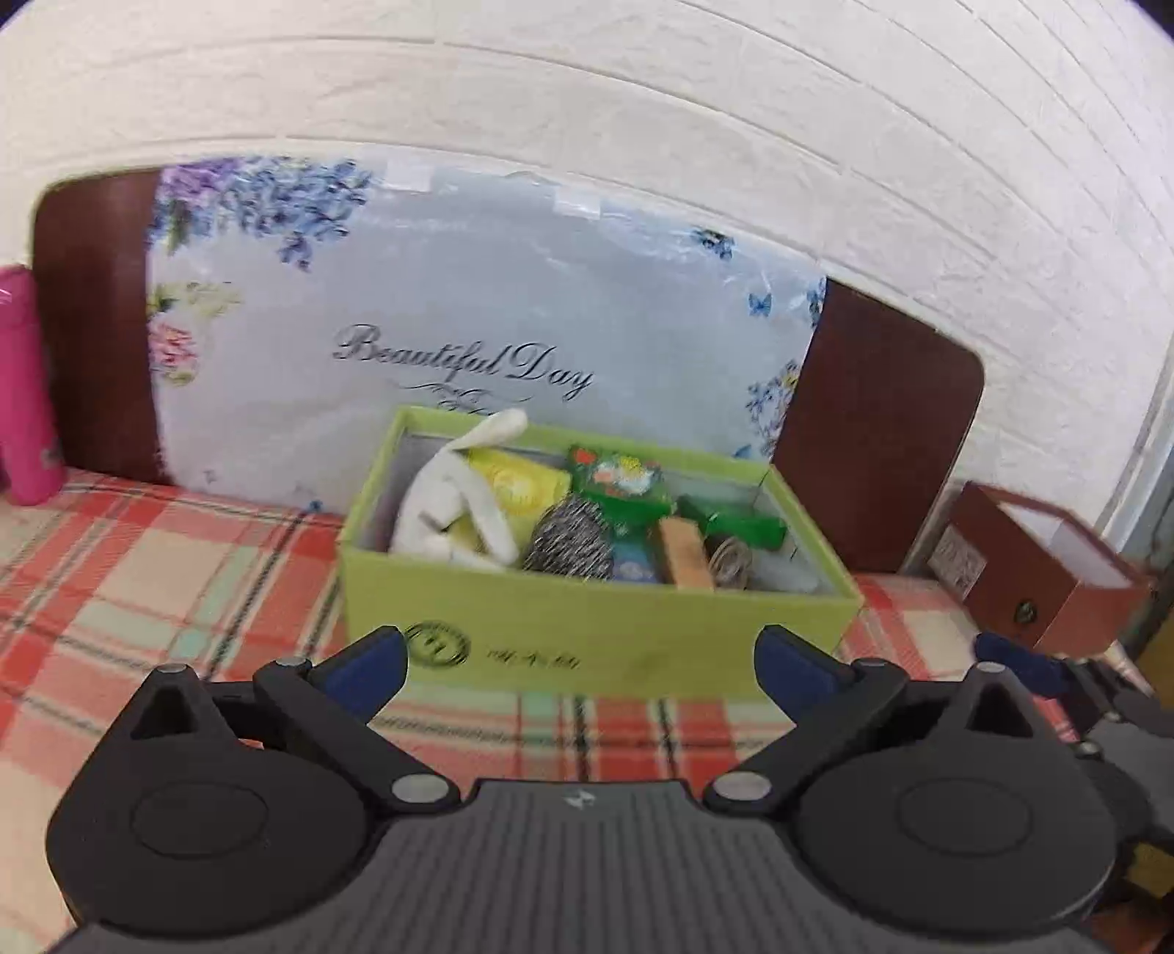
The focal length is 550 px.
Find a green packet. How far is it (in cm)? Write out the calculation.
Location: (625, 485)
Endpoints: (572, 484), (671, 500)
Apparent span = √((671 - 572)² + (500 - 484)²) = 100 px
Real span ≈ 6.4 cm
Depth = focal length · real span / apparent span = 550 · 6.4 / 100 = 35.2 cm
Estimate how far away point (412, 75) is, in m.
0.262
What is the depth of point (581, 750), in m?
0.264
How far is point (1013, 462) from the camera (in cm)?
47.9
